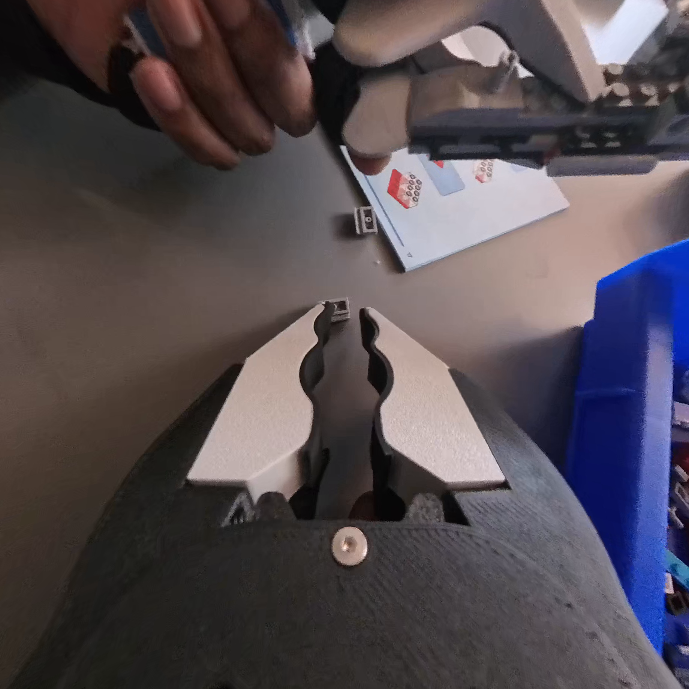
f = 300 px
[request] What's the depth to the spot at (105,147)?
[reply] 162 mm
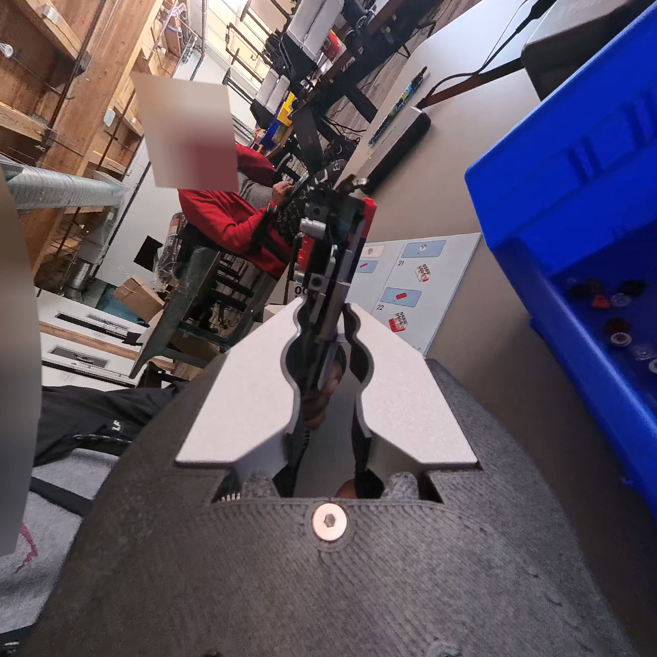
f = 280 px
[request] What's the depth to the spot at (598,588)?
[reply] 128 mm
